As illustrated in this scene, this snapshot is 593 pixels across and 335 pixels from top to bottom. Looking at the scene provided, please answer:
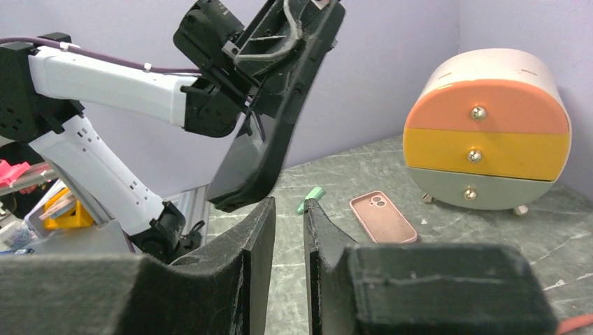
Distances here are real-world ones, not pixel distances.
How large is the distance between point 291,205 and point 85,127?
1.365 feet

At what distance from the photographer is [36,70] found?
357 mm

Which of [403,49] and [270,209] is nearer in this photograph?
[270,209]

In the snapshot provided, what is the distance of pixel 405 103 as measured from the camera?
0.828 metres

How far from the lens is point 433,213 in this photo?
578mm

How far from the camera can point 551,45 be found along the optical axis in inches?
20.64

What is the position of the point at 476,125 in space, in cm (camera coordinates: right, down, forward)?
(26.6, -6.2, 45.9)

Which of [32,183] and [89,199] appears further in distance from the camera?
[32,183]

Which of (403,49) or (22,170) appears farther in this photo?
(22,170)

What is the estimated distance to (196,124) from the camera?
0.381 m

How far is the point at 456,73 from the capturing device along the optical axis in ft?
1.569

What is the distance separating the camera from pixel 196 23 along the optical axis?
1.038ft

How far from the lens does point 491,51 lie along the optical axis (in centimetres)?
52.3

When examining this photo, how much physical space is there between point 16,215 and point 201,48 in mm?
1401

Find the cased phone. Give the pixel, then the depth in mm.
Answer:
(384, 219), 589 mm

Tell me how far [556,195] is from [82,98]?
30.40 inches

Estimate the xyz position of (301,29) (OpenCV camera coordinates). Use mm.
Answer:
(0, -101, 224)

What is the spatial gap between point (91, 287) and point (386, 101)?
0.842m
